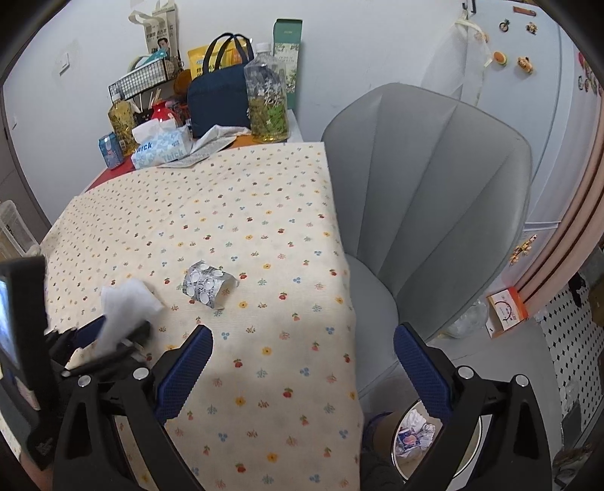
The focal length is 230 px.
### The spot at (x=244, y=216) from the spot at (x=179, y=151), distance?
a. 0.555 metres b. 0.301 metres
b.

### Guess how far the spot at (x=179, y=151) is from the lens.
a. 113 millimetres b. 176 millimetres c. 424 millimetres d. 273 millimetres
c.

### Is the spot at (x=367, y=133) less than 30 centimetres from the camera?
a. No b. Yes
a.

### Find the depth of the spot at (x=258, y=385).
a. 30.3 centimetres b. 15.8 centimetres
b.

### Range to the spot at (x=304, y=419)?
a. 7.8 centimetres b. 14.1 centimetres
b.

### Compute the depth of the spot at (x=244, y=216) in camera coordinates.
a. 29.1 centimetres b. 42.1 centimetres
a.

